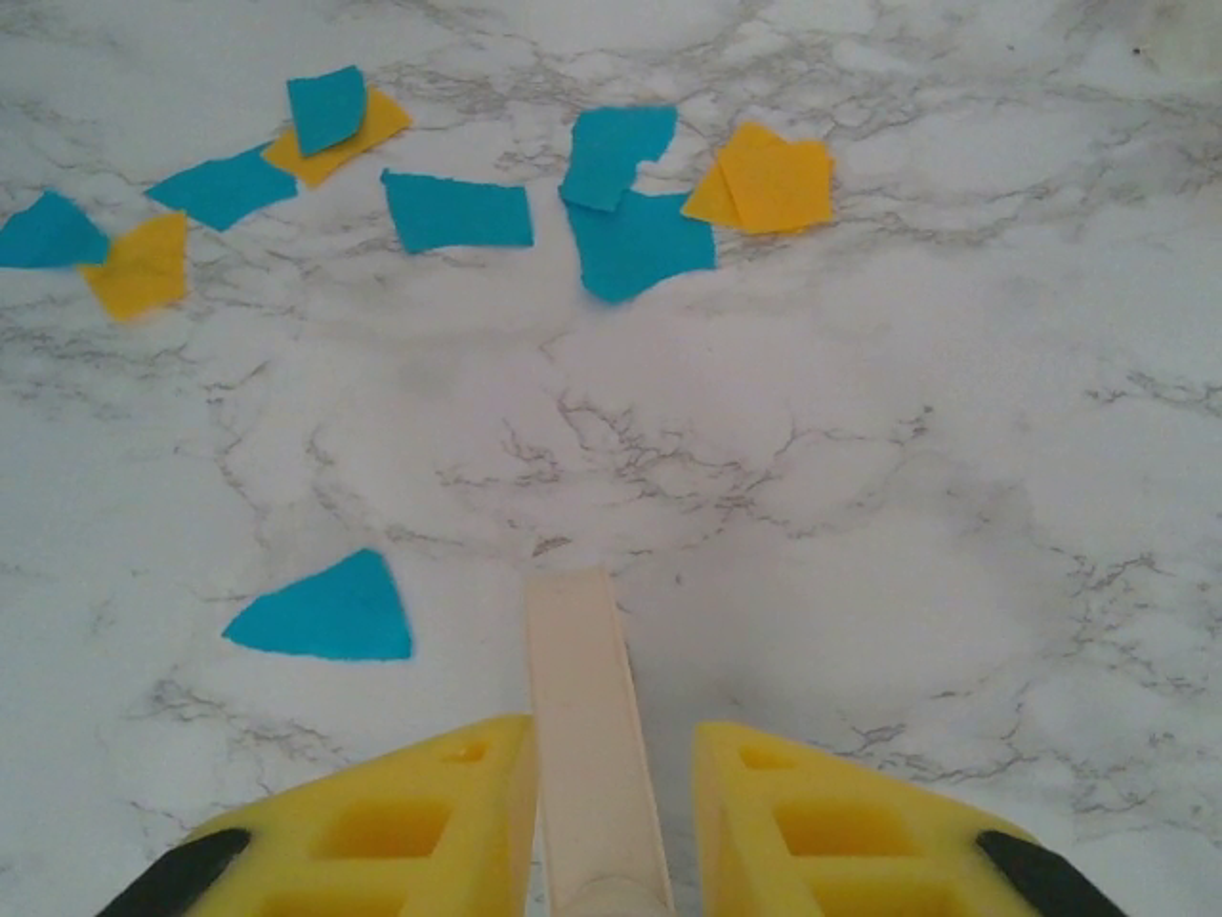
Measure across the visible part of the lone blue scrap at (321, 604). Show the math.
Real size: about 5.6 cm
Edge pixels: (251, 604), (401, 604)
Apparent size = 401 - 251 = 150 px
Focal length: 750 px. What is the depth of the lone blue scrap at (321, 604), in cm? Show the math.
Depth = focal length * real size / apparent size = 750 * 5.6 / 150 = 28.0 cm
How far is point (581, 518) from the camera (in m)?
0.284
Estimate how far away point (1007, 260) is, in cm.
32.5
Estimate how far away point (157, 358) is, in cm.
32.0
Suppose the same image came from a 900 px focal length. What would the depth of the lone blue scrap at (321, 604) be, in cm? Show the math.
Depth = focal length * real size / apparent size = 900 * 5.6 / 150 = 33.6 cm
